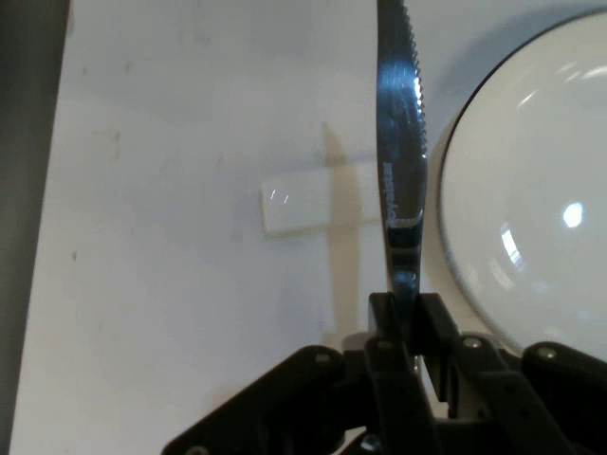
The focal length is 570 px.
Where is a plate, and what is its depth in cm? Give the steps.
Position in the image: (524, 206)
Edge pixels: (523, 45), (523, 347)
Span in the image = 347 - 45 = 302 px
Physical span ≈ 15.3 cm
Depth = focal length × physical span / span in the image = 570 × 15.3 / 302 = 28.9 cm
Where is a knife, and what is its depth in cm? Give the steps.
Position in the image: (401, 125)
Edge pixels: (378, 169), (426, 167)
Span in the image = √((426 - 378)² + (169 - 167)²) = 48 px
Physical span ≈ 1.3 cm
Depth = focal length × physical span / span in the image = 570 × 1.3 / 48 = 15.4 cm
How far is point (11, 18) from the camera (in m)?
0.388
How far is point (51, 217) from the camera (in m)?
0.363
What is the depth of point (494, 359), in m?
0.127
